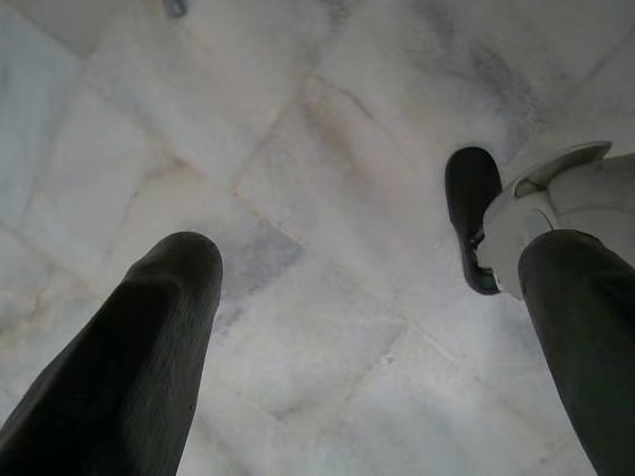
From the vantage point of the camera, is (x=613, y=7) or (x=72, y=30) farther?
(x=72, y=30)

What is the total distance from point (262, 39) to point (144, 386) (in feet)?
1.98

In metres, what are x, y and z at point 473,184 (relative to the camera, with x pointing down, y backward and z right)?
(-0.065, -0.557, 0.190)

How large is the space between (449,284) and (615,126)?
27.9cm

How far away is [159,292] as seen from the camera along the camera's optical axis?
76mm

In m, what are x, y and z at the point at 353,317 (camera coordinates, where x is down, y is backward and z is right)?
(0.108, -0.629, 0.049)

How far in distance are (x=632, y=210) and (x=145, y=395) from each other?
7.81 inches

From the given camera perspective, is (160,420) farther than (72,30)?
No

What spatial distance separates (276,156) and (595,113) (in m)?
0.40

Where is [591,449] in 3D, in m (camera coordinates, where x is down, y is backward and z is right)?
(0.035, -0.075, 0.046)

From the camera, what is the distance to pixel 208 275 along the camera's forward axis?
0.305 feet

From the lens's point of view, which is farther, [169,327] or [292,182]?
[292,182]

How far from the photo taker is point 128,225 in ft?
2.17

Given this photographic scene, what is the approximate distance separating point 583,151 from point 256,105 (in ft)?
1.41

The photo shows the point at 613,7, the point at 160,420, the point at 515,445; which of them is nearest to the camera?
the point at 160,420

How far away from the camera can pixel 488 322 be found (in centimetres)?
60.0

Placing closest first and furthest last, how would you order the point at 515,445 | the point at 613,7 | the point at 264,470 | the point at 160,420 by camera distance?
the point at 160,420
the point at 613,7
the point at 515,445
the point at 264,470

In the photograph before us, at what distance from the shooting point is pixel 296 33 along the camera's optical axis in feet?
1.94

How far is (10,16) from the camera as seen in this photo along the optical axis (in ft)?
2.12

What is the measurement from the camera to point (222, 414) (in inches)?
26.92

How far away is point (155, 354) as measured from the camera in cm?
6.7

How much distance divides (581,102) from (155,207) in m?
0.57

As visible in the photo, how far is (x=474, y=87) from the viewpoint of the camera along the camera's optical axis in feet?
1.84
